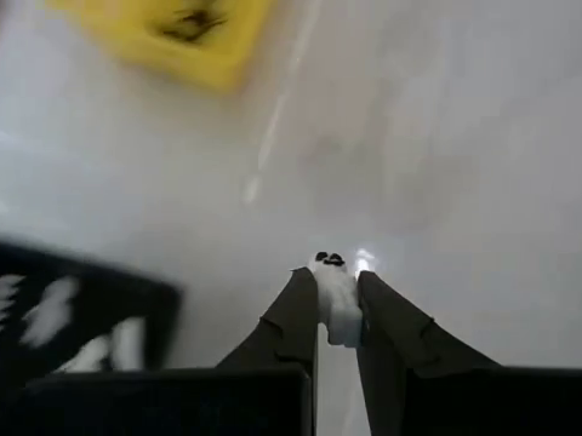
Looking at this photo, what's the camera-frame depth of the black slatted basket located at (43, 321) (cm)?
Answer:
around 21.7 centimeters
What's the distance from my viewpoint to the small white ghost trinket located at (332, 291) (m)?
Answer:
around 0.097 meters
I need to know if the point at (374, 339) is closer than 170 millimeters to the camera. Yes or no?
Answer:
yes
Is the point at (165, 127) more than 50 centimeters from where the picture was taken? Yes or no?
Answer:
no
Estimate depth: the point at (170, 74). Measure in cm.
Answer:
around 25.3 centimeters
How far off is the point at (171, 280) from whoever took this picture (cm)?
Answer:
around 23.8 centimeters
